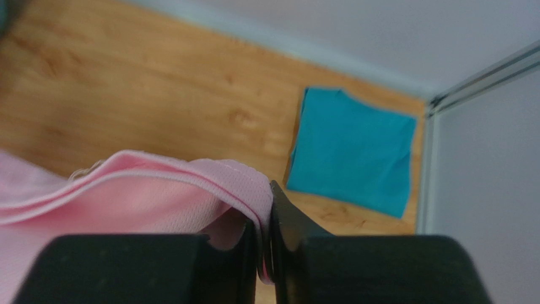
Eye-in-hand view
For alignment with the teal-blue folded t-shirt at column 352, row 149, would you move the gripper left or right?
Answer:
Right
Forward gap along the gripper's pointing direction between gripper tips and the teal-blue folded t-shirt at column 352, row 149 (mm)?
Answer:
Around 220mm
